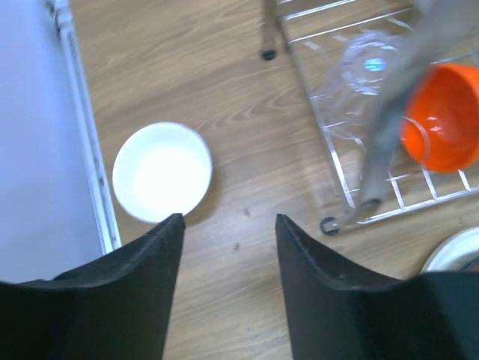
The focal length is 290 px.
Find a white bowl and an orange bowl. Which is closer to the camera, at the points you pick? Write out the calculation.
White bowl: pixel (163, 165), depth ≈ 38.8 cm
Orange bowl: pixel (439, 136), depth ≈ 32.7 cm
Compare the depths: 32.7 < 38.8
Closer: orange bowl
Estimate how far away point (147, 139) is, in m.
0.359
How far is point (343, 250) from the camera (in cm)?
36.5
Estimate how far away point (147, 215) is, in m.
0.336
